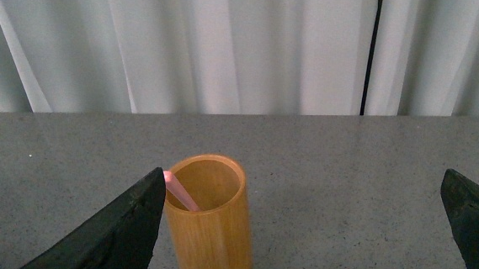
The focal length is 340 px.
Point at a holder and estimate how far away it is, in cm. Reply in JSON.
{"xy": [208, 229], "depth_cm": 28.3}
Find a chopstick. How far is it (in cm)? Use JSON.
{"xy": [179, 192], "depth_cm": 23.7}
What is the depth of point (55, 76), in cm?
62.6
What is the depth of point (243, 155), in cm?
54.5
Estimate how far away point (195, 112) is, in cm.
68.9
